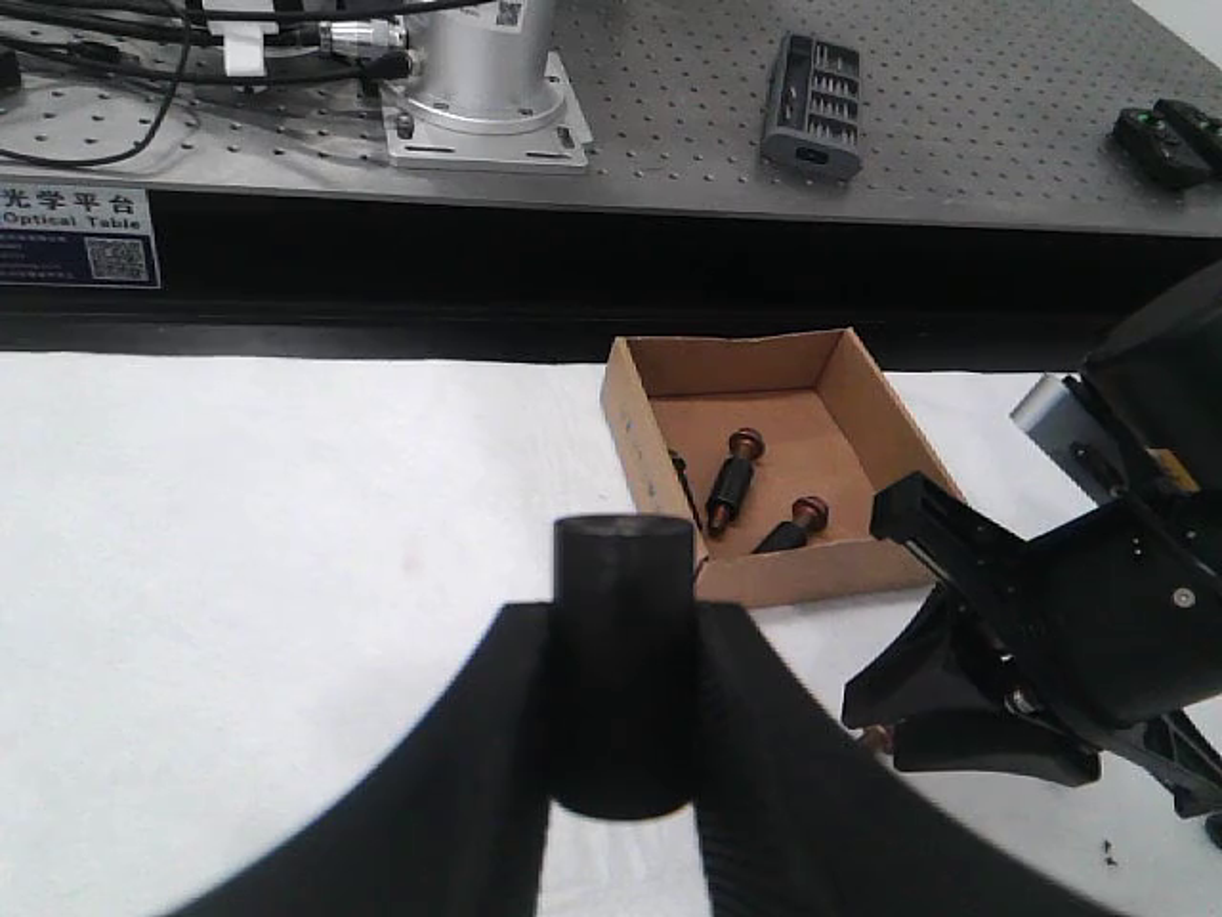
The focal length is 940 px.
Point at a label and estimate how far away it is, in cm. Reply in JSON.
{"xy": [75, 234], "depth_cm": 53.1}
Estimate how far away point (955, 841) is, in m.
0.07
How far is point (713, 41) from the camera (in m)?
0.79
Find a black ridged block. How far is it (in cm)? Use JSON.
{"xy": [816, 106], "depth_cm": 69.0}
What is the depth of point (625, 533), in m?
0.11
